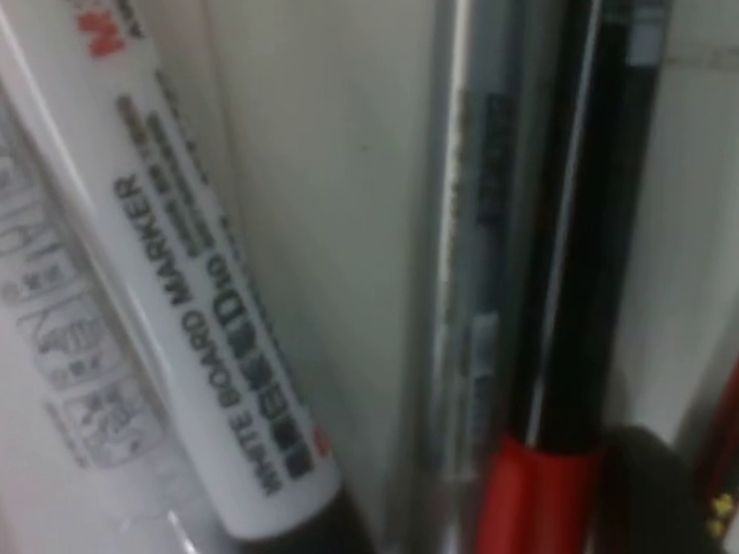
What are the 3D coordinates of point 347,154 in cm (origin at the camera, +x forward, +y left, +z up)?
(10.6, 0.2, 1.4)

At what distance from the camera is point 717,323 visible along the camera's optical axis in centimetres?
11.6

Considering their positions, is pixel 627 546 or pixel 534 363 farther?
pixel 534 363

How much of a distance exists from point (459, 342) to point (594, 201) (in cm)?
2.1

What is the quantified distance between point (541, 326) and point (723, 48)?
0.117 feet

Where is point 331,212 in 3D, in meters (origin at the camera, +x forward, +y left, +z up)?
(0.108, 0.004, 0.007)

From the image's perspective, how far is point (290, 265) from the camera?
111 mm

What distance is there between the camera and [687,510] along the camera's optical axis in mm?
90

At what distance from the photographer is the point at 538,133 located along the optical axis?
0.101 meters

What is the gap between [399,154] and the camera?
0.105 meters

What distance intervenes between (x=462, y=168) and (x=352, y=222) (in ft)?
0.048

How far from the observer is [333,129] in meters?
0.105

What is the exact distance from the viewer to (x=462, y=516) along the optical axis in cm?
11.3

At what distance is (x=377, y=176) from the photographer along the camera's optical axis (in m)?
0.106

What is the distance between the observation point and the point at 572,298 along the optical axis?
10.3cm

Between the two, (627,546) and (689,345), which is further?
(689,345)

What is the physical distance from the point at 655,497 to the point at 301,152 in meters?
0.052

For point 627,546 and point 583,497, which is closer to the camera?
point 627,546

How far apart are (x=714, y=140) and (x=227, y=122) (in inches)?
2.13

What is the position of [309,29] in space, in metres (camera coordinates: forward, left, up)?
(0.102, 0.006, 0.026)
